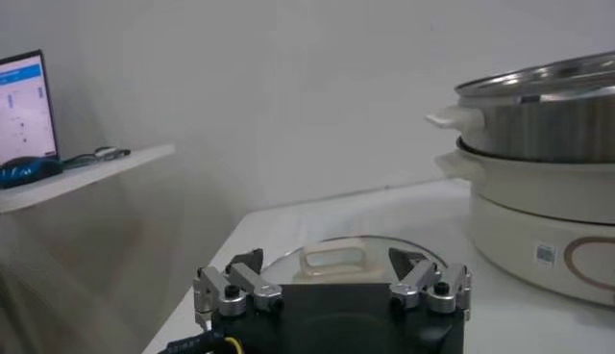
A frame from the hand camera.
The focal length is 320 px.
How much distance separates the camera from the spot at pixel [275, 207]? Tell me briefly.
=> 30.9 inches or so.
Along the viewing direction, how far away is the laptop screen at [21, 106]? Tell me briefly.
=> Around 27.3 inches.
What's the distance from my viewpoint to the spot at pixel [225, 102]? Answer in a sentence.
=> The depth is 29.0 inches.
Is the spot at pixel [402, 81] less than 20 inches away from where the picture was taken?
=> No.
